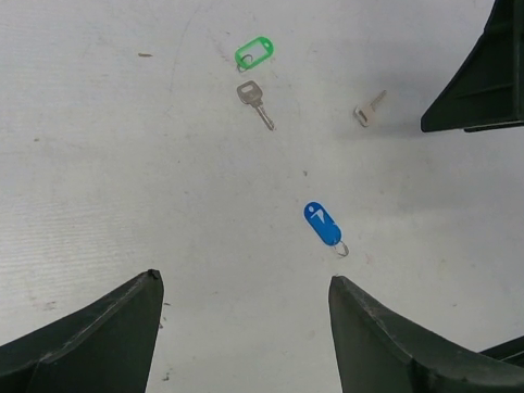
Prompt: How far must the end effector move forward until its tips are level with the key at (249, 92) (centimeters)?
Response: 28.9 cm.

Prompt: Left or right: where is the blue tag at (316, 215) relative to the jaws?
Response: Right.

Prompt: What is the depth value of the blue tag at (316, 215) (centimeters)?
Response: 41.7 cm.

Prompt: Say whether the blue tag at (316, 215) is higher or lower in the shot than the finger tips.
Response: Higher.

